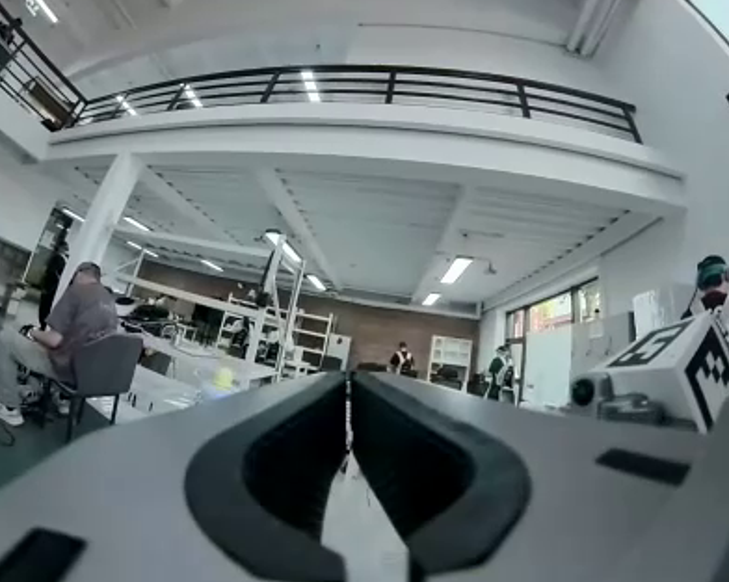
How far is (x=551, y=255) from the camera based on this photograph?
364.2 centimetres

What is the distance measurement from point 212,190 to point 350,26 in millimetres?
2989

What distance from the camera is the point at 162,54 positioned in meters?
4.101

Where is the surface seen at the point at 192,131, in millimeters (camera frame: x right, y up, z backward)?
(-1643, 1464, -2088)

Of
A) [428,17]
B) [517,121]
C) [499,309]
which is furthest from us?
[499,309]

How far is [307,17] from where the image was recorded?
8.601ft

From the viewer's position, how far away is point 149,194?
3793mm

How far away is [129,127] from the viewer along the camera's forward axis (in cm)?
211.8

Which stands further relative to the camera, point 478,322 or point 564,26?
point 478,322

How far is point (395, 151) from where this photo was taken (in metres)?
1.854

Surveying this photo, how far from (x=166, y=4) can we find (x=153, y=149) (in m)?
4.458

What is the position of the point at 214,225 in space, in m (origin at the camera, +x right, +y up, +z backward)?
(-2.744, 1.121, -4.614)

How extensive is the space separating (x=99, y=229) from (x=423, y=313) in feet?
19.626

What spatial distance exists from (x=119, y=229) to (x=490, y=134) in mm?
3360

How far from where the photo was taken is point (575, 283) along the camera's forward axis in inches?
138.50

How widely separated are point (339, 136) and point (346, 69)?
1.140 m

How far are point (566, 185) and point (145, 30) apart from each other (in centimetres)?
698.9

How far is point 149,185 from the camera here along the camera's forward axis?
310.9cm

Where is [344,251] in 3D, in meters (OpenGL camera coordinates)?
(-0.332, 0.661, -4.727)

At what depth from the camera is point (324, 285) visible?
245.25 inches

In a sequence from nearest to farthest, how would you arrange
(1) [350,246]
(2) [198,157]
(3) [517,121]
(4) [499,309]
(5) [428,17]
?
(3) [517,121]
(2) [198,157]
(5) [428,17]
(1) [350,246]
(4) [499,309]

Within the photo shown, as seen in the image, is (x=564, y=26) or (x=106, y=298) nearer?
(x=106, y=298)

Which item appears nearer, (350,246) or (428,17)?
(428,17)
